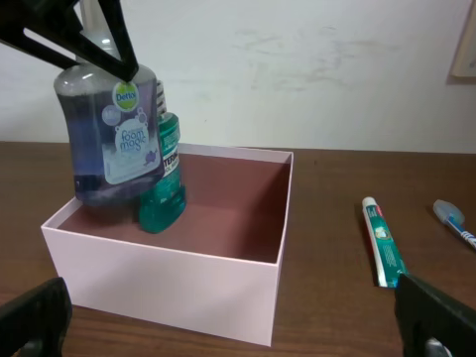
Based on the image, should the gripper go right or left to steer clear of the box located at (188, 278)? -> Right
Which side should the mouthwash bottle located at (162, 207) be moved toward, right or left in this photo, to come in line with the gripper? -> Right
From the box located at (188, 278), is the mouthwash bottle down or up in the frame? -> Up
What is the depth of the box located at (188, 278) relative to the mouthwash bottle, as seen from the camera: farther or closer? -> Closer
